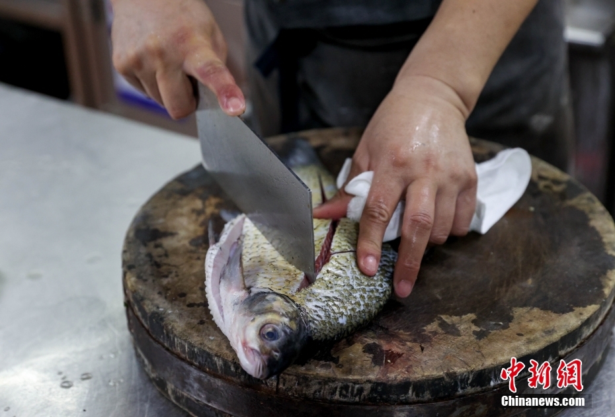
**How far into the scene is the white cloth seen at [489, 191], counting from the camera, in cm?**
The camera is 79.2 centimeters from the white cloth seen at [489, 191].

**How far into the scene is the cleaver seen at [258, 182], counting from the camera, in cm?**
The camera is 70.7 centimeters from the cleaver seen at [258, 182].

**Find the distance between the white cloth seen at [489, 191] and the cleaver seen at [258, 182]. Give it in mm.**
roughly 215 millimeters

